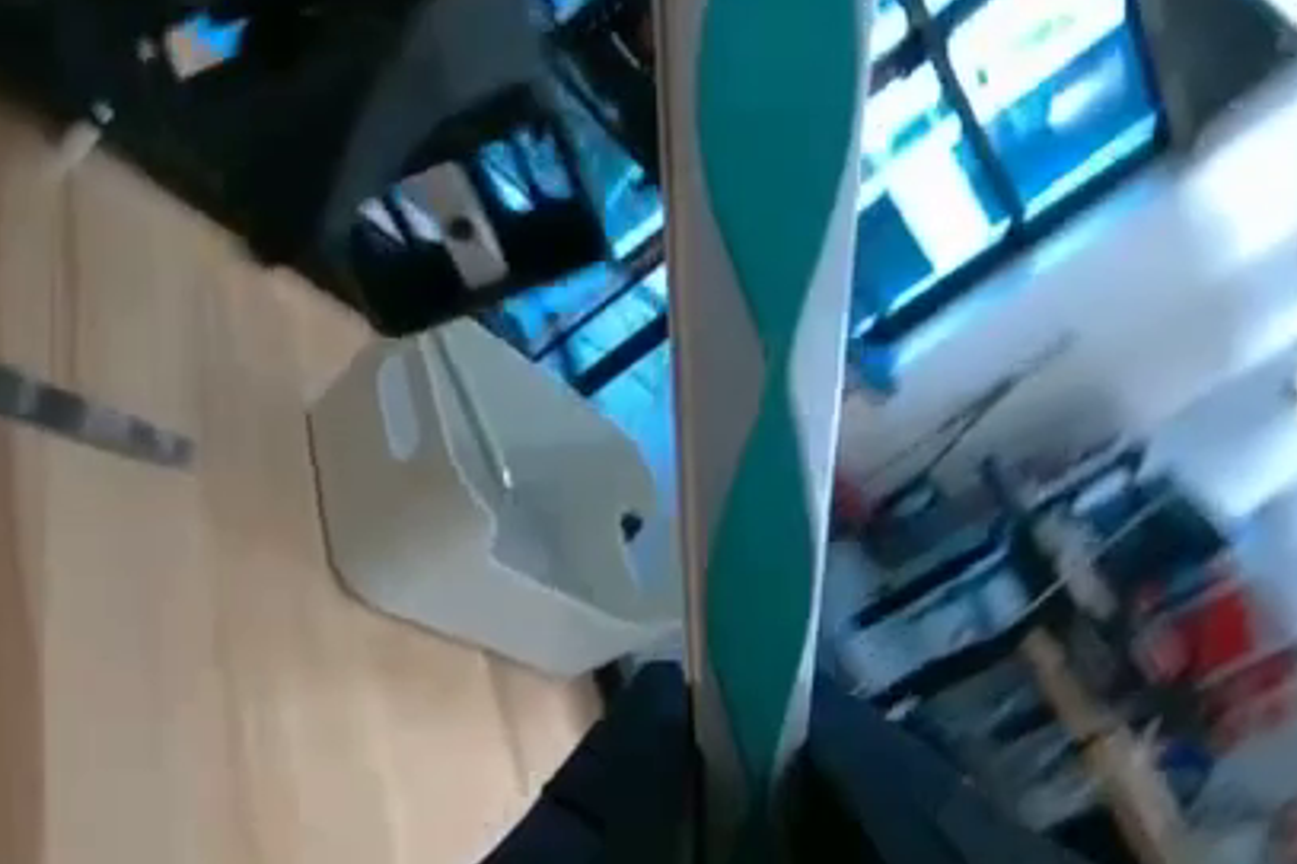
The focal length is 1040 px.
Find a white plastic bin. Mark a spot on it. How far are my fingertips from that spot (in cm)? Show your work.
Where the fingertips would meet: pixel (723, 706), depth ≈ 10.9 cm
White plastic bin: pixel (409, 486), depth ≈ 42.9 cm
Forward = object depth − fingertip depth = 42.9 − 10.9 = 32.0 cm
Right of the fingertips ≈ -9.9 cm
Down from the fingertips ≈ -3.7 cm
Distance = √(forward² + right² + down²) = √(32.0² + (-9.9)² + (-3.7)²) = 33.7 cm
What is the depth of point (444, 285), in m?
0.221
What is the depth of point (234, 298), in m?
0.509
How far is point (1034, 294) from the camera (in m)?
4.545
